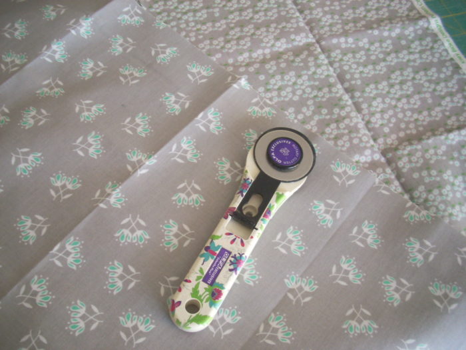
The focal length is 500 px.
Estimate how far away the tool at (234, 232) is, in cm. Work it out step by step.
Edges: (299, 132), (173, 322)
True size across the line of sight ≈ 16.4 cm
Apparent size = √((299 − 173)² + (322 − 132)²) = 228 px
Depth = focal length × true size ÷ apparent size = 500 × 16.4 ÷ 228 = 36.0 cm
